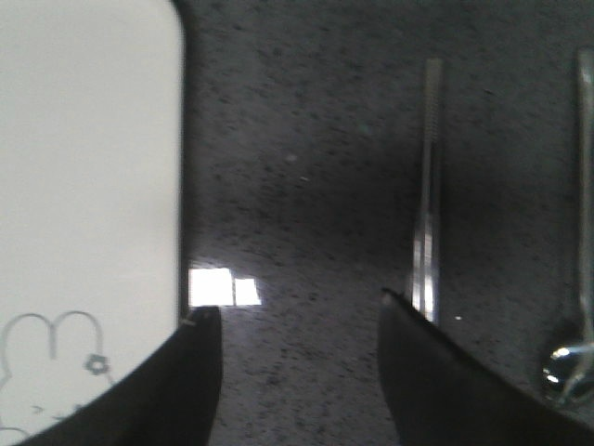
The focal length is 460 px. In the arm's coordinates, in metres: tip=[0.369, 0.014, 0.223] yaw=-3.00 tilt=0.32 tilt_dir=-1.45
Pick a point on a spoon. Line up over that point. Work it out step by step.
Spoon: pixel (568, 371)
Going straight down, the gripper lands at: (302, 267)
Offset right in the image ~ 0.133 m
Offset up in the image ~ -0.057 m
Image right, in the arm's axes = (cos(yaw), sin(yaw)) = (cos(-3.00), sin(-3.00)) = (-0.990, -0.141)
Image up, in the arm's axes = (-sin(yaw), cos(yaw)) = (0.141, -0.990)
Move = offset right * image right + offset up * image up = 0.133 * (-0.990, -0.141) + (-0.057) * (0.141, -0.990) = (-0.140, 0.038) m
New position = tip + move = (0.369, 0.014) + (-0.140, 0.038) = (0.229, 0.052) m
Length of the move = sqrt((-0.140)**2 + 0.038**2) = 0.145 m
Already lined up (within 0.02 m)? 0.145 >= 0.02, so no
